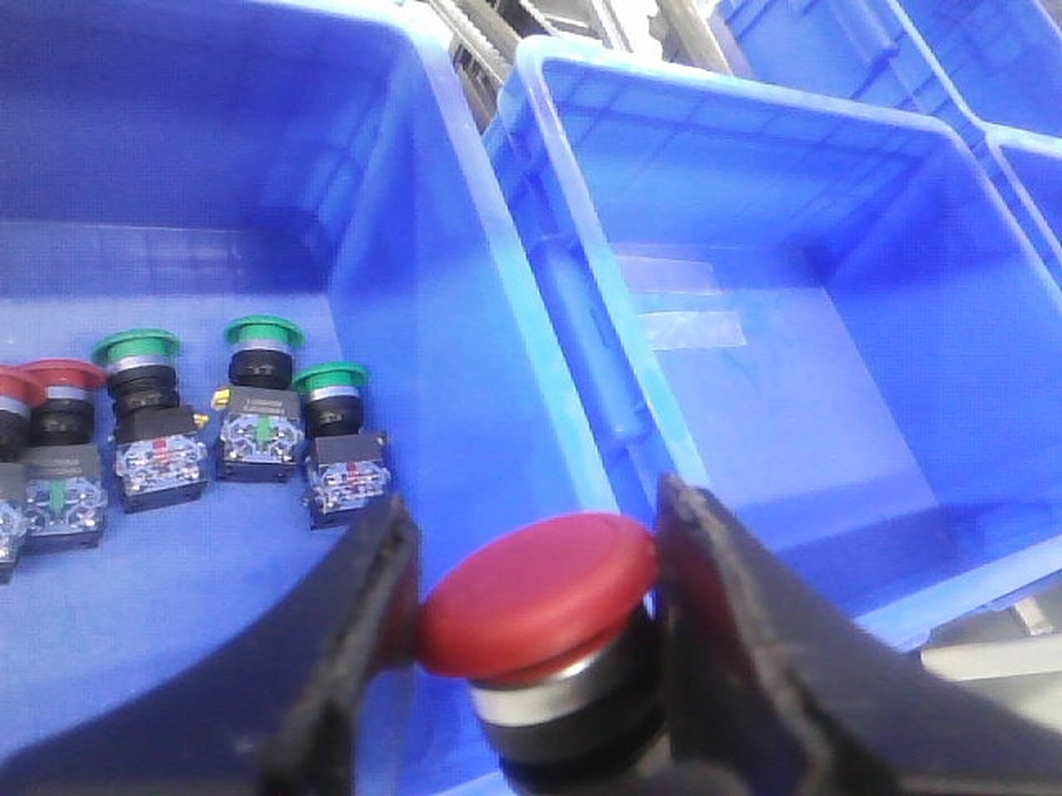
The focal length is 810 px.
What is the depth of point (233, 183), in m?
0.427
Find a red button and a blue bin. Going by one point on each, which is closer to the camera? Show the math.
Red button: pixel (551, 589), depth ≈ 8.8 cm
Blue bin: pixel (802, 305), depth ≈ 71.0 cm
Depths: 8.8 < 71.0
Closer to the camera: red button
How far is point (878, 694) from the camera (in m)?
0.062
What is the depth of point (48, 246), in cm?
40.4
